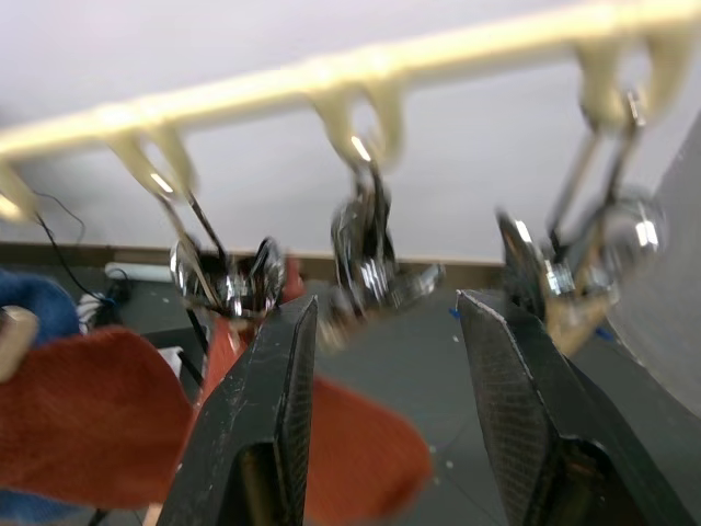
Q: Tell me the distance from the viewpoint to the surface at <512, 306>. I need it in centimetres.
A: I'd say 8.5 cm.
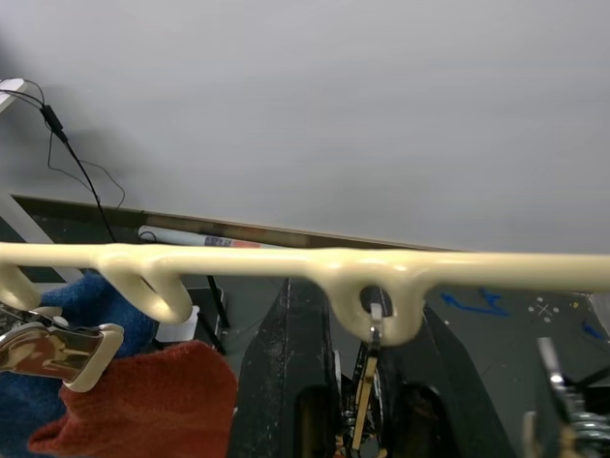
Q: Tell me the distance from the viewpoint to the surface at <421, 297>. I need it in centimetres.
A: I'd say 6.5 cm.
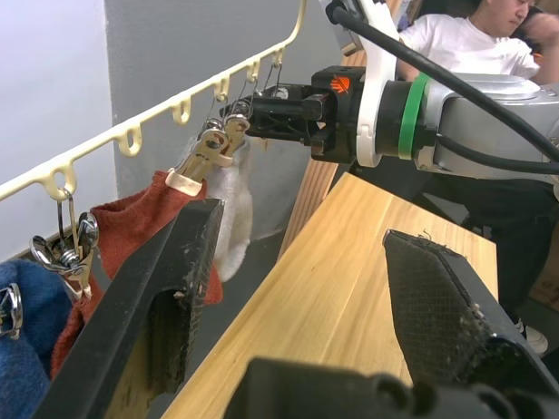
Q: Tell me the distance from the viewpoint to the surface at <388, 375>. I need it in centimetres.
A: I'd say 6.1 cm.
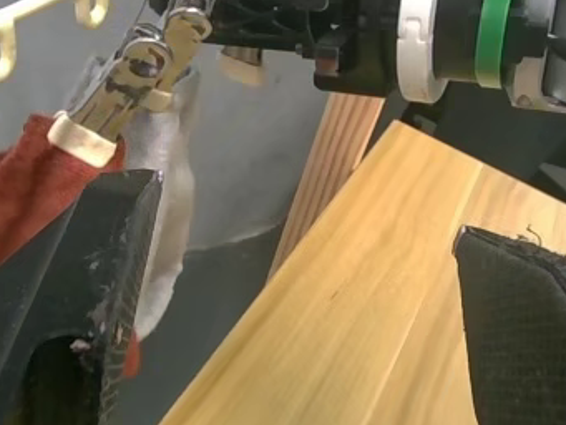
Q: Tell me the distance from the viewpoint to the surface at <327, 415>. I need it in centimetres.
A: I'd say 38.2 cm.
